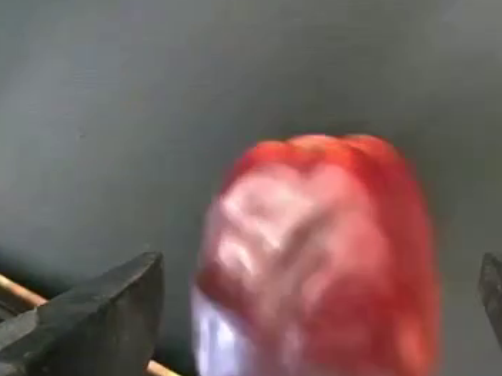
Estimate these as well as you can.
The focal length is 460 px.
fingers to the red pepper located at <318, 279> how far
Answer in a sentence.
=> From the fingertips, the distance to the red pepper located at <318, 279> comes to 0.005 meters.
